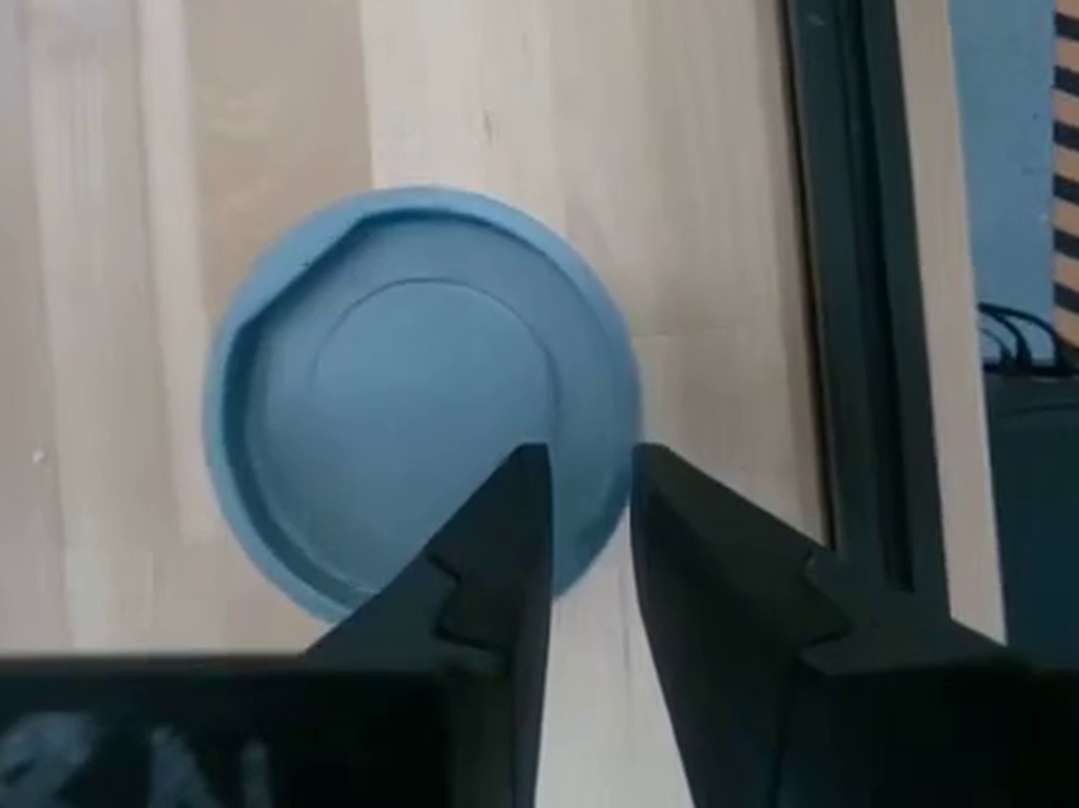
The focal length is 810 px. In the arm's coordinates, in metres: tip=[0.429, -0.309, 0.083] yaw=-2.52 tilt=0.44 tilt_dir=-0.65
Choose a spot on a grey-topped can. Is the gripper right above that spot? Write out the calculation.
Grey-topped can: pixel (422, 395)
Spot straight below the gripper: (589, 480)
Error right in the picture: about -0.026 m
Error up in the picture: about 0.012 m
Picture right, in the arm's axes = (cos(yaw), sin(yaw)) = (cos(-2.52), sin(-2.52)) = (-0.813, -0.582)
Picture up, in the arm's axes = (-sin(yaw), cos(yaw)) = (0.582, -0.813)
Move = error right * picture right + error up * picture up = -0.026 * (-0.813, -0.582) + 0.012 * (0.582, -0.813) = (0.028, 0.005) m
Target = tip + move = (0.429, -0.309) + (0.028, 0.005) = (0.457, -0.304) m
Distance to move = sqrt(0.028^2 + 0.005^2) = 0.028 m
Lined up (within 0.02 m)? 0.028 >= 0.02, so no
